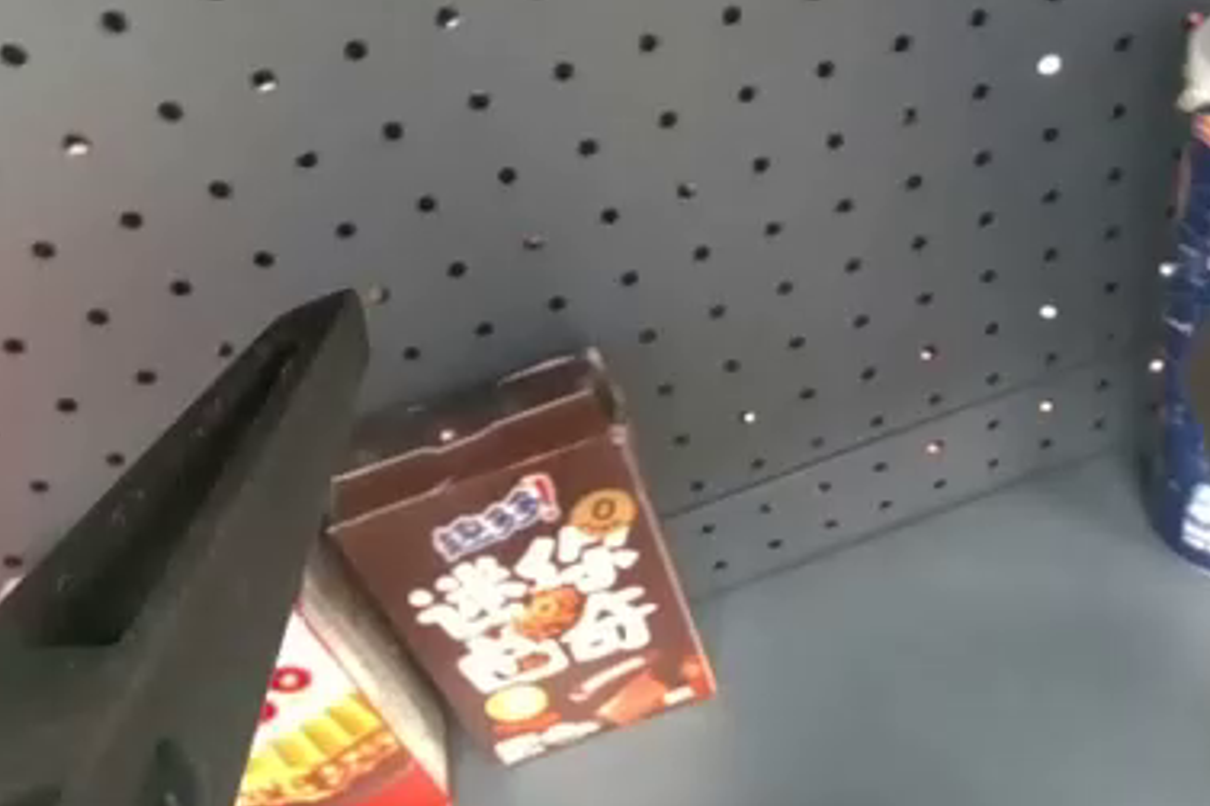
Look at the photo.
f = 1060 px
I want to know how far the red wafer box at (x=322, y=740) is from the pegboard. Tell me briefly.
=> Around 24.6 cm, point to point.
Jaw opening for the brown biscuit box at (x=521, y=595)? Answer in a sentence.
=> It measures about 9.2 cm.
